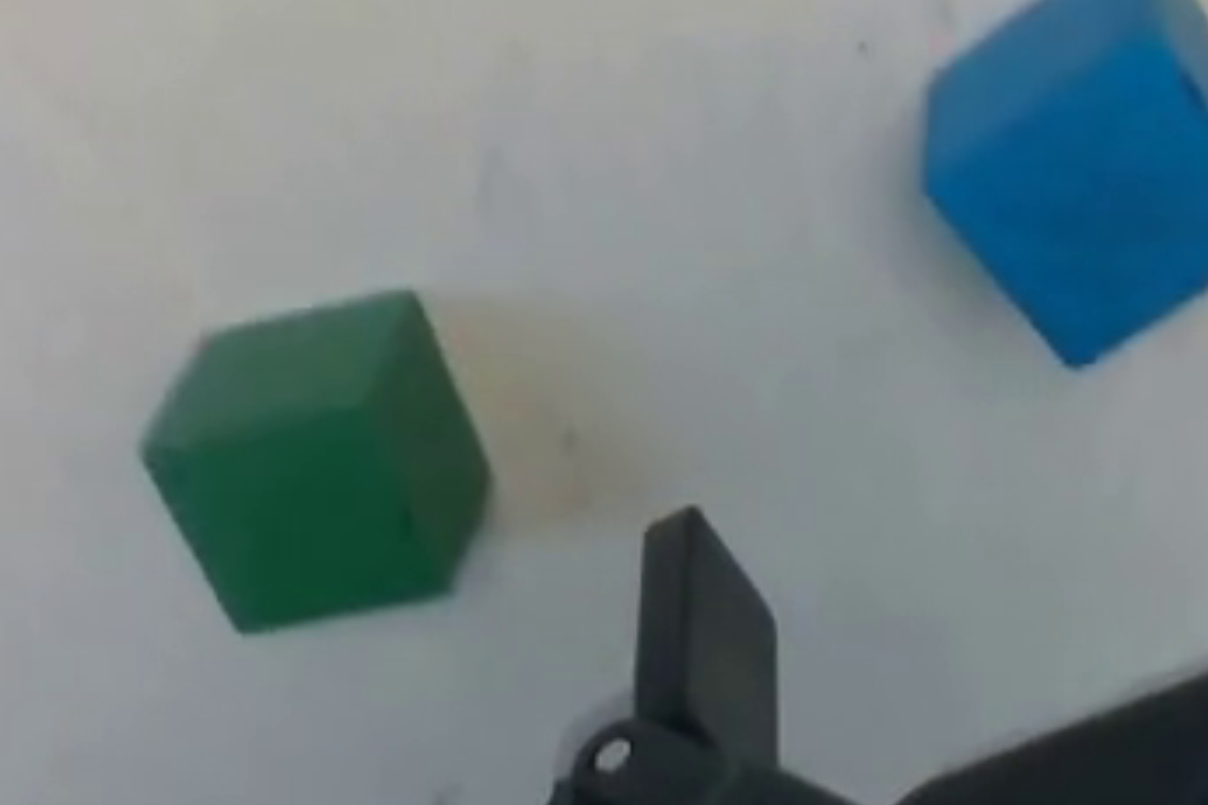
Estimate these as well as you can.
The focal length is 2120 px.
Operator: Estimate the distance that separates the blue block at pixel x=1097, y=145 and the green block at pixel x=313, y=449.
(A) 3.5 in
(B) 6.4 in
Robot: B
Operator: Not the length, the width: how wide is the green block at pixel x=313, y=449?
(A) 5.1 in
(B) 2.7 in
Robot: B
